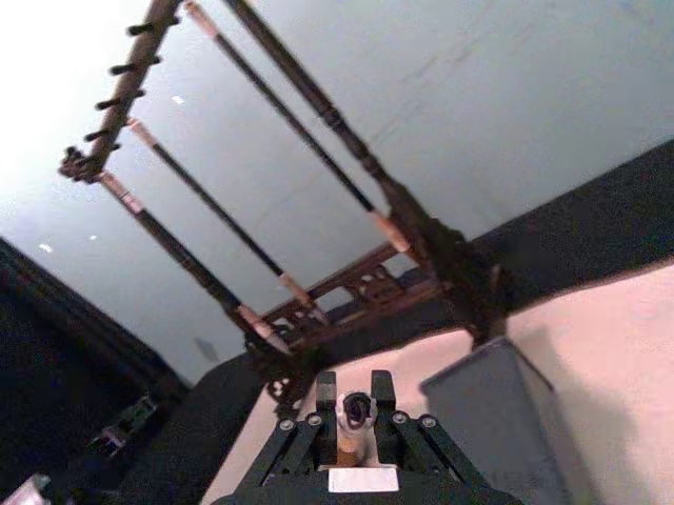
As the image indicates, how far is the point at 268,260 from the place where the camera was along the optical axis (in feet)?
1.237

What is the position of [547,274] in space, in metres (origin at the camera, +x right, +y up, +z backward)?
(0.172, -0.017, -0.334)

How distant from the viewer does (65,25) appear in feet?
1.768

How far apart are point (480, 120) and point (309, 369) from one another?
1.097 ft

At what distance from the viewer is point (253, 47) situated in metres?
0.451

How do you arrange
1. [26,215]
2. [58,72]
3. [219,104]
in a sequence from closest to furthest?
[219,104] < [58,72] < [26,215]

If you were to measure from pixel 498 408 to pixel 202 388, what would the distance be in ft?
2.655

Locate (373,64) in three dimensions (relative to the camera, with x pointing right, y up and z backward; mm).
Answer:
(39, 188, -412)

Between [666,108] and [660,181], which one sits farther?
[666,108]

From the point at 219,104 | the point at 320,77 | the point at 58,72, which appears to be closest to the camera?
the point at 320,77

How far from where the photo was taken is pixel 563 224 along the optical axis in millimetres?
367

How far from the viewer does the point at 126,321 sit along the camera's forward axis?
3.279 ft

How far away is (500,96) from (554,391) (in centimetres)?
27.0

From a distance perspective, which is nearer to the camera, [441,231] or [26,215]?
[441,231]

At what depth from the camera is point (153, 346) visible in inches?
40.51

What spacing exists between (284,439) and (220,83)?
0.468m

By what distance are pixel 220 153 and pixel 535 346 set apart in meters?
0.453

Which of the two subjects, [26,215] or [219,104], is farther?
[26,215]

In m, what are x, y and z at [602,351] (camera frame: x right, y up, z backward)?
(0.155, -0.057, -0.238)

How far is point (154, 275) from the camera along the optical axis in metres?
0.825

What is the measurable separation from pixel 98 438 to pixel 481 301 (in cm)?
38.3

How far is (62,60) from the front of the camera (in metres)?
0.576

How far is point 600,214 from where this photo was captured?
1.120ft
